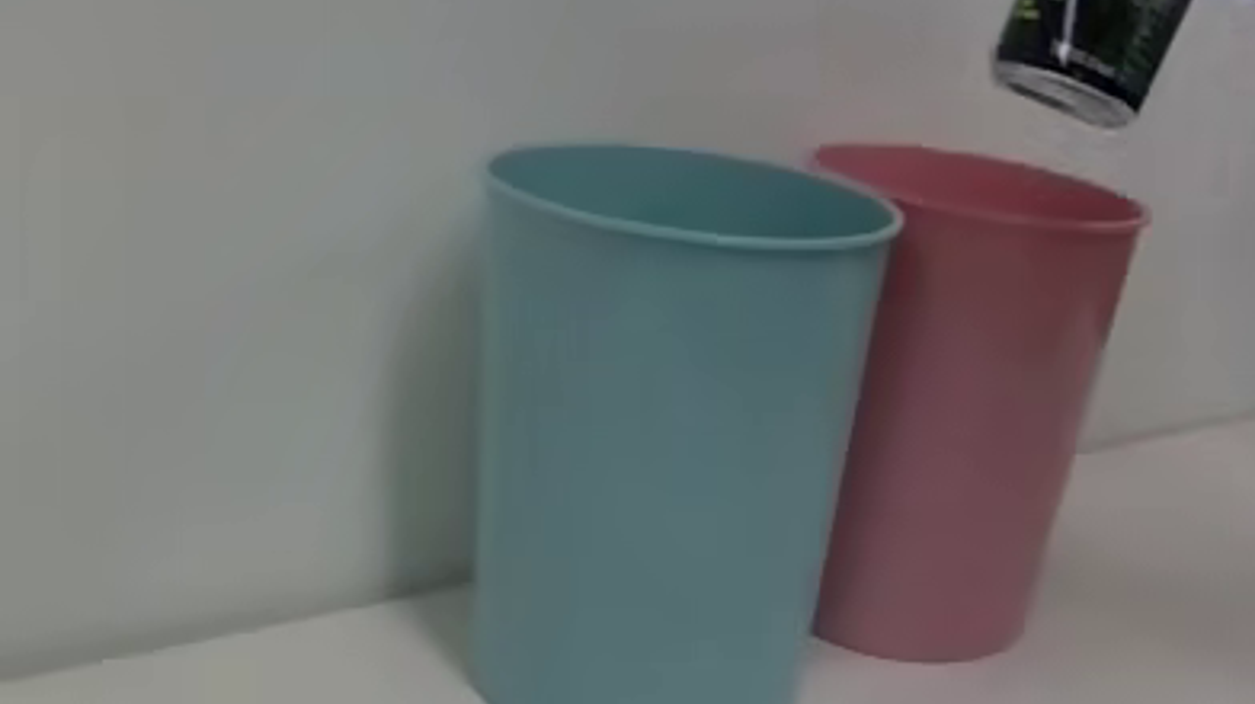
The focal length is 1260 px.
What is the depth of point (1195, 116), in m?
0.816
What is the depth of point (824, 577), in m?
0.580
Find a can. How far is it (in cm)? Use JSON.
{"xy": [1090, 17], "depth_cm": 39.6}
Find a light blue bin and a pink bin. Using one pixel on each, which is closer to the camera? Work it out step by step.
Light blue bin: pixel (670, 395), depth ≈ 43.0 cm
Pink bin: pixel (994, 318), depth ≈ 52.2 cm
Comparison: 43.0 < 52.2
Closer: light blue bin
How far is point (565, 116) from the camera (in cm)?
55.6
